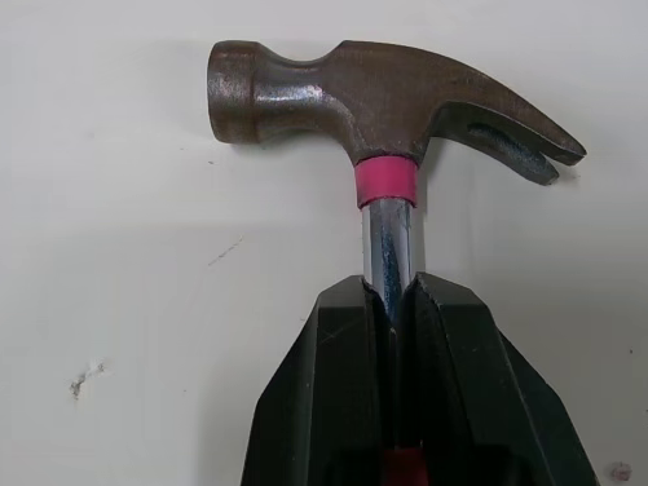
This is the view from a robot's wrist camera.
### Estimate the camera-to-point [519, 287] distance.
10.0 cm

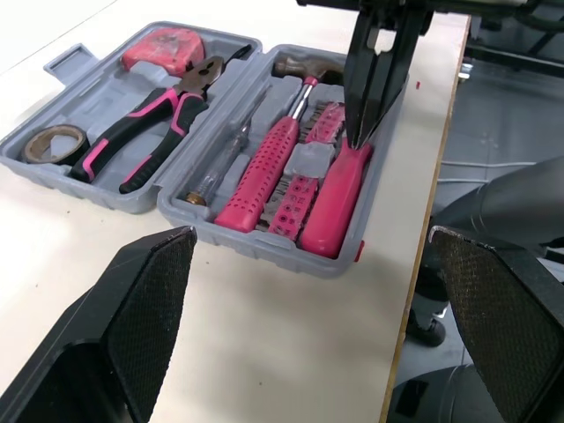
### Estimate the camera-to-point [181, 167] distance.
21.8 cm

